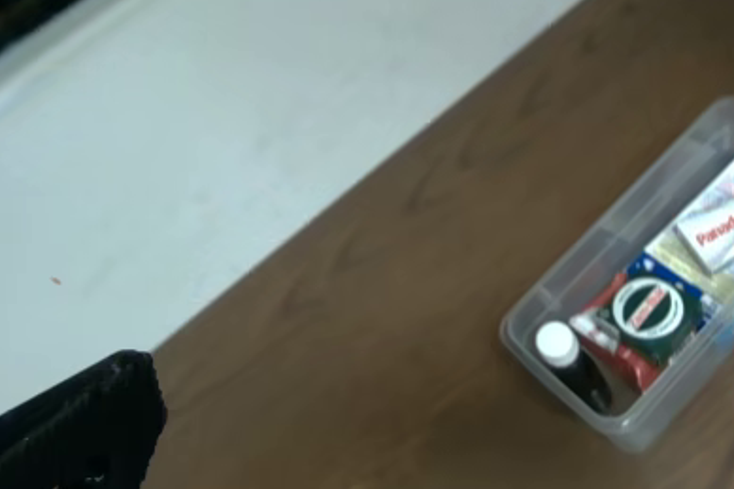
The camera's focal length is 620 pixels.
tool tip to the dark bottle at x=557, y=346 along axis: 29cm
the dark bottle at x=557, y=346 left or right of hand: right
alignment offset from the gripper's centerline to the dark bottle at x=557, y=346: 9cm to the right / 26cm down
